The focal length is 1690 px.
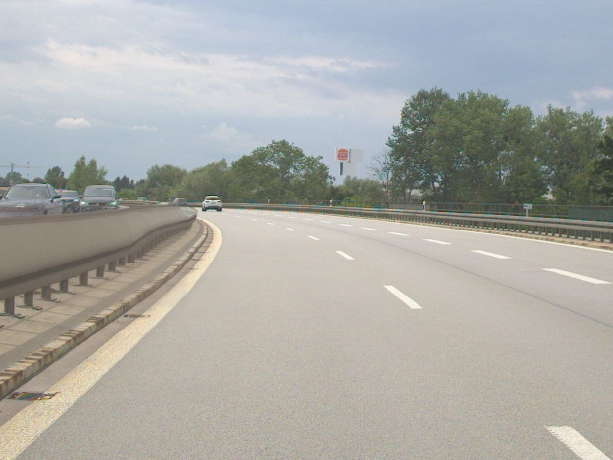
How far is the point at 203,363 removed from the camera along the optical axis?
1495 cm

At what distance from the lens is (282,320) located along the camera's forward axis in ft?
65.4

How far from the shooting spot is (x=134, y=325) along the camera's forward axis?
19037 mm

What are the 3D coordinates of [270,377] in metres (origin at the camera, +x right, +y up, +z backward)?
(-0.30, -1.19, -13.84)

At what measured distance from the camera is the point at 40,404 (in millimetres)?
12052

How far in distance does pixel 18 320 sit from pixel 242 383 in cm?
464

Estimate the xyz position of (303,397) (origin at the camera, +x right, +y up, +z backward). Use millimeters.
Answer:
(-26, -1225, -12468)

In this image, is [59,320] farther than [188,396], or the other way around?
[59,320]

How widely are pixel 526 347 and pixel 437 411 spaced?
519 centimetres

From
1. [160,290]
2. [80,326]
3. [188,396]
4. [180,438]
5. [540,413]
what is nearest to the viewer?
[180,438]

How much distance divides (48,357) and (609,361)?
493 cm

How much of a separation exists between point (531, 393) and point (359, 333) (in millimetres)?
5647

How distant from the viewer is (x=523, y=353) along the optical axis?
15916 mm

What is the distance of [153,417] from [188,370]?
9.79 ft

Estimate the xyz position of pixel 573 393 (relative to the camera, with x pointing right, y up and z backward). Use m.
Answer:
(2.00, -1.21, -12.62)

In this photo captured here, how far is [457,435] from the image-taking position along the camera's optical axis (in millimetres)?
10416

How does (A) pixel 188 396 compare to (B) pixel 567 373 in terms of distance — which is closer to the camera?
(A) pixel 188 396

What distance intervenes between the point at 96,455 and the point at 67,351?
5.87 m

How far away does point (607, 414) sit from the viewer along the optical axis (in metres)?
11.4

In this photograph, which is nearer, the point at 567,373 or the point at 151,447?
the point at 151,447

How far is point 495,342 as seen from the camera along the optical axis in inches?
670

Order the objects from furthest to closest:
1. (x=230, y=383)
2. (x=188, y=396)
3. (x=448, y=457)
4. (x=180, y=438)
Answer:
1. (x=230, y=383)
2. (x=188, y=396)
3. (x=180, y=438)
4. (x=448, y=457)

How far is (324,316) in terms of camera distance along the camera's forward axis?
66.5 ft
